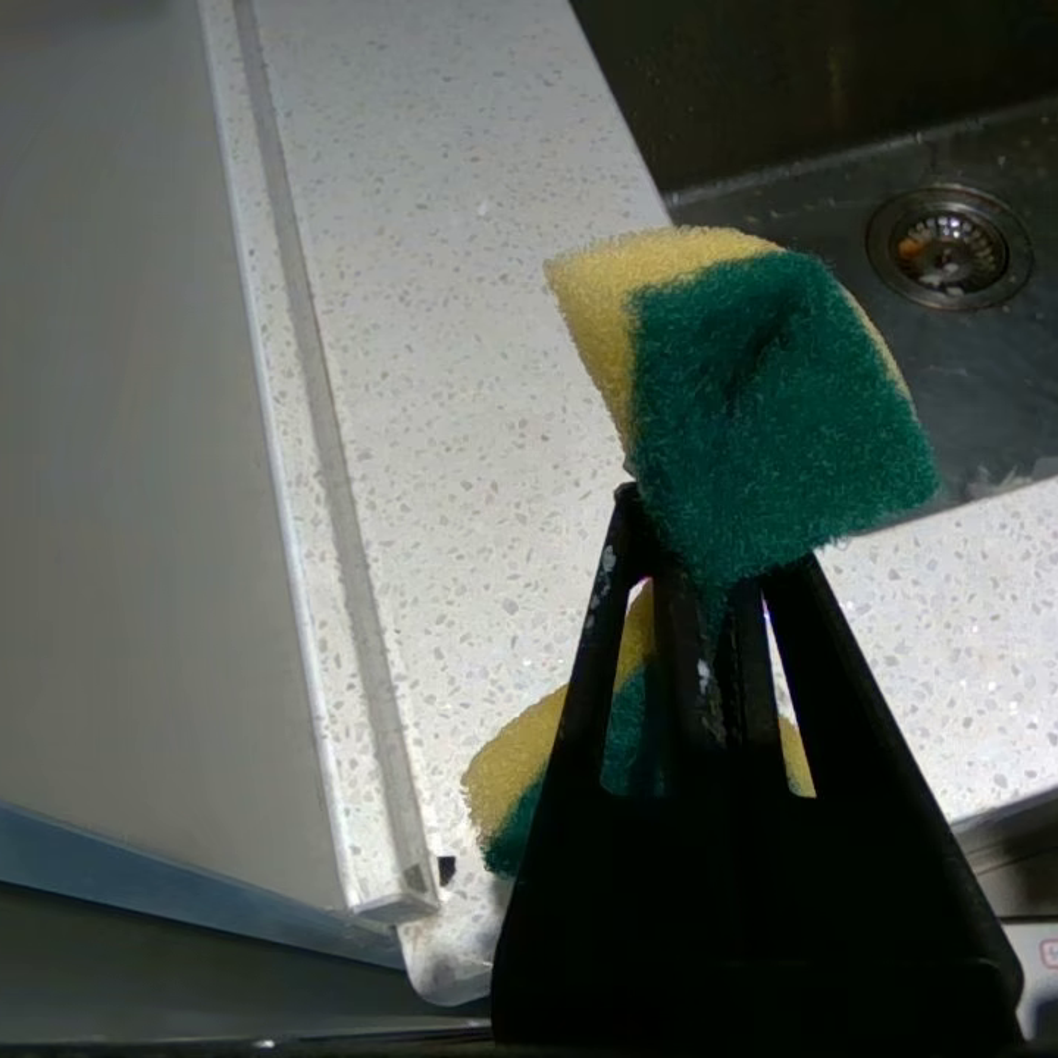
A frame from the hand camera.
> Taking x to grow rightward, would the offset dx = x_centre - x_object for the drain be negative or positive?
Negative.
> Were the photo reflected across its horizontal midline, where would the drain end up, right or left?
Right.
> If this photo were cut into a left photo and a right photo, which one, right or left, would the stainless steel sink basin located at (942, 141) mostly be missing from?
Left.
